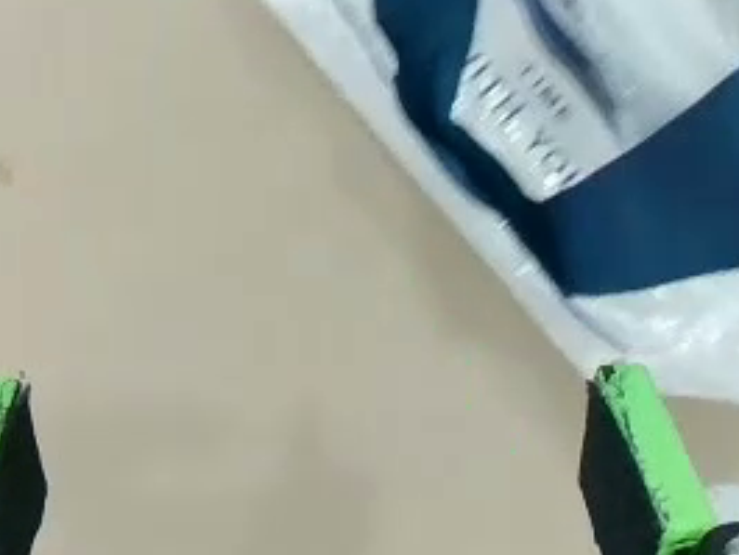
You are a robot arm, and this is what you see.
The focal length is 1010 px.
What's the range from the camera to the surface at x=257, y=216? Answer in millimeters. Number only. 447
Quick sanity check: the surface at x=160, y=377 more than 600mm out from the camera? Nope
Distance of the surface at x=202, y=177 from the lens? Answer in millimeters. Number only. 448
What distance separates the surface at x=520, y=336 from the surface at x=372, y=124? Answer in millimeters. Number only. 116
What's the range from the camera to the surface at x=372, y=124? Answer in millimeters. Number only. 451
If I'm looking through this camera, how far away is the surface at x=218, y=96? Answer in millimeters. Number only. 451
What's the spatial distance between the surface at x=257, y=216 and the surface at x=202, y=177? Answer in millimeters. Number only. 31
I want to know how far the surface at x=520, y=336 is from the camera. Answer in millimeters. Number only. 449
